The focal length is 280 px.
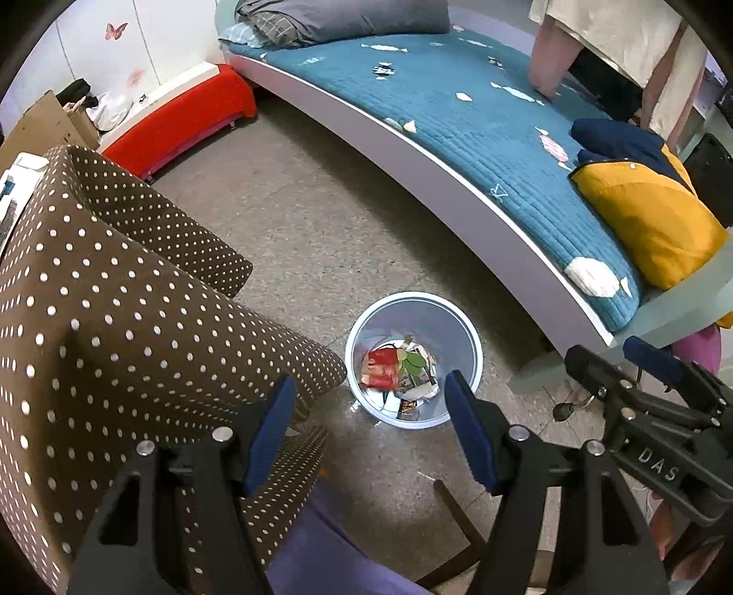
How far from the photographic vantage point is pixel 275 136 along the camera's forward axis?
1.078m

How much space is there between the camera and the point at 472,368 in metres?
0.497

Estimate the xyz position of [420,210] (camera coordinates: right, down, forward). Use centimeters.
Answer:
(17.7, -32.8, 91.7)

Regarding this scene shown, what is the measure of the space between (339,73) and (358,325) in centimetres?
68.6

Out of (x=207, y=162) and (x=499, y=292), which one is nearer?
(x=499, y=292)

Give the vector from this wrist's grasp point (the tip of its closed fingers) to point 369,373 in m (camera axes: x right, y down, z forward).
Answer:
(0.000, 0.124, 0.523)

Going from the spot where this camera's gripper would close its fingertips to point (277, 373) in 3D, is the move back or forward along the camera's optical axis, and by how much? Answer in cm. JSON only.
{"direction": "forward", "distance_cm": 7.4}

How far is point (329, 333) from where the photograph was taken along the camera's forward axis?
75.8 centimetres

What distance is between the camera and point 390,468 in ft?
2.075

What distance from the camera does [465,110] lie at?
50.5cm

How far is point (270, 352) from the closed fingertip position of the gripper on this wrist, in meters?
0.100

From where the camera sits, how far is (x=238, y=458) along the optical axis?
0.212ft

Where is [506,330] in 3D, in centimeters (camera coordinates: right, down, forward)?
(41.0, 7.2, 77.1)

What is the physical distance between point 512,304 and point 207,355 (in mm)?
857

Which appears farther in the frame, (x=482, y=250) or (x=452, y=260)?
(x=452, y=260)

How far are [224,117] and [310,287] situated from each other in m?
1.019

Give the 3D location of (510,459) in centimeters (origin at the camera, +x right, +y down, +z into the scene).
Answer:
(4.1, 4.4, 6.6)

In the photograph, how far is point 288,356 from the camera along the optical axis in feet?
0.741

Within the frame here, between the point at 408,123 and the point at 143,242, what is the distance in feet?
1.666

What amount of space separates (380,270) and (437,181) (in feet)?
1.217

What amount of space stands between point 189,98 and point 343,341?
1227mm

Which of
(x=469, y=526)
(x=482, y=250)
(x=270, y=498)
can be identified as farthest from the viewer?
(x=482, y=250)

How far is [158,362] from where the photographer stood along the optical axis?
9.8 centimetres

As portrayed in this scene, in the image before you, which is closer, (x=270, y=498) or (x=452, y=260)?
(x=270, y=498)

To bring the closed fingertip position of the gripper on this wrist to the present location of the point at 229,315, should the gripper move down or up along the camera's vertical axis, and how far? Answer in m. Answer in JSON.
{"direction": "up", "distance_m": 0.029}

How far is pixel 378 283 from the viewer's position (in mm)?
815

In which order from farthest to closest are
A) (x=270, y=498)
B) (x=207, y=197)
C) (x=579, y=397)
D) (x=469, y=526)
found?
(x=207, y=197) > (x=579, y=397) > (x=469, y=526) > (x=270, y=498)
